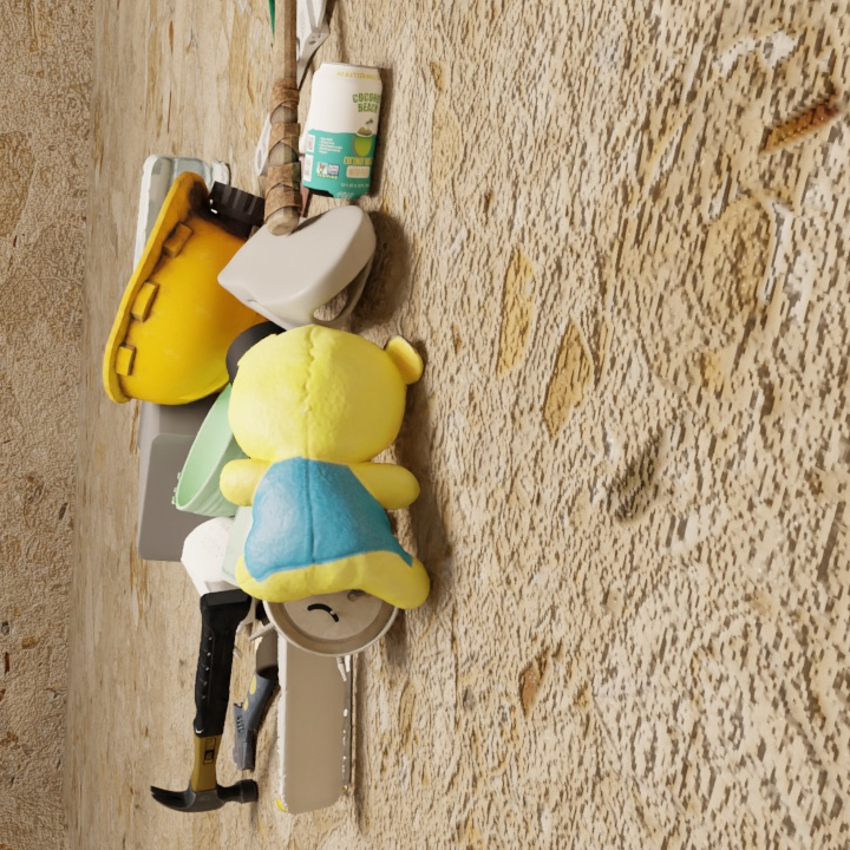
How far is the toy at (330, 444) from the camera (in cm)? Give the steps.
Edges: (323, 326), (323, 595)
Actual size ≈ 19.2 cm
Apparent size = 595 − 326 = 269 px
Focal length ≈ 1080 px
Depth = focal length × actual size / apparent size = 1080 × 19.2 / 269 = 77.1 cm
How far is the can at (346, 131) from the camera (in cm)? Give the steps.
Edges: (351, 64), (333, 197)
Actual size ≈ 10.6 cm
Apparent size = √((351 − 333)² + (197 − 64)²) = 134 px
Depth = focal length × actual size / apparent size = 1080 × 10.6 / 134 = 85.4 cm
